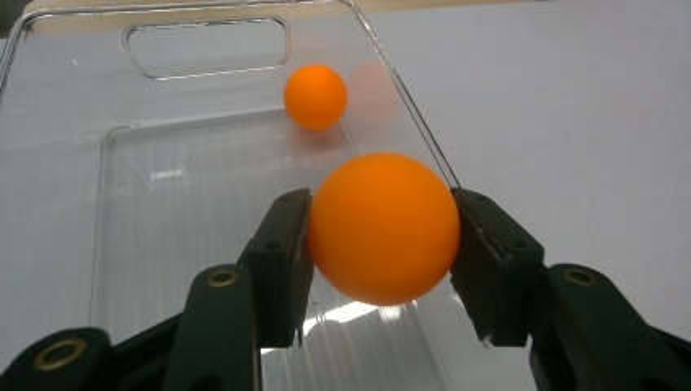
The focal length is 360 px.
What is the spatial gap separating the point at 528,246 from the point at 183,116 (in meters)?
0.24

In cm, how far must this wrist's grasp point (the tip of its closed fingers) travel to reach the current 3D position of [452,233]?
4.0

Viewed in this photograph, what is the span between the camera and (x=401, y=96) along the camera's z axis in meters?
0.27

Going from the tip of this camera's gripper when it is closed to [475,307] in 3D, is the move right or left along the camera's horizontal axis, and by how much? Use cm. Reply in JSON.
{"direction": "right", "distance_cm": 1.7}

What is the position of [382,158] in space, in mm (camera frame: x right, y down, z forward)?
(8, -8, 81)

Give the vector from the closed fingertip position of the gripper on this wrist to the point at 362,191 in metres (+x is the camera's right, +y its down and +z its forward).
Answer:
(-0.006, -0.008, -0.039)

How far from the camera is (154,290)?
0.583ft

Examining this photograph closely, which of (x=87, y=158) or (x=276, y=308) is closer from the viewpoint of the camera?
(x=276, y=308)

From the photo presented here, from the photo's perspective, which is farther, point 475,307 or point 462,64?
point 462,64

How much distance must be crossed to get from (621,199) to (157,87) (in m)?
0.33

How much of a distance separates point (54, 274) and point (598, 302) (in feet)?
0.73

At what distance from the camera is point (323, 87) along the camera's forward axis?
0.692ft

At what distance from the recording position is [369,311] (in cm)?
18.2

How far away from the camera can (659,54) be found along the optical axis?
0.34m

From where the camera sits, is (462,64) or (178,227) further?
(462,64)

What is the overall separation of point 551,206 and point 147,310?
0.24 meters

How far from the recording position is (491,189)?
23.3 centimetres

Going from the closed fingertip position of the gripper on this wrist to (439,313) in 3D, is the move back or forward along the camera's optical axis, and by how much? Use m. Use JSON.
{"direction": "forward", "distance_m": 0.071}

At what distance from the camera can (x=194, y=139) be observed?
230mm

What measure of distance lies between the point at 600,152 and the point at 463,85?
114 mm

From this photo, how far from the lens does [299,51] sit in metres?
0.29

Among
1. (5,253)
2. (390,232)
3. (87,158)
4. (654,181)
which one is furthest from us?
(654,181)

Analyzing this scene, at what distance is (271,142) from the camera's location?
23.5 centimetres

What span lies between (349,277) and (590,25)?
42.5cm

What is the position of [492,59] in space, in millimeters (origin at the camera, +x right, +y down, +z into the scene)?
(130, -121, 311)

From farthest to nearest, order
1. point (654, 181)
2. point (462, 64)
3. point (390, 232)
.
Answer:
point (462, 64) > point (654, 181) > point (390, 232)

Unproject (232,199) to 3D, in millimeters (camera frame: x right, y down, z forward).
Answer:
(-67, 2, 209)
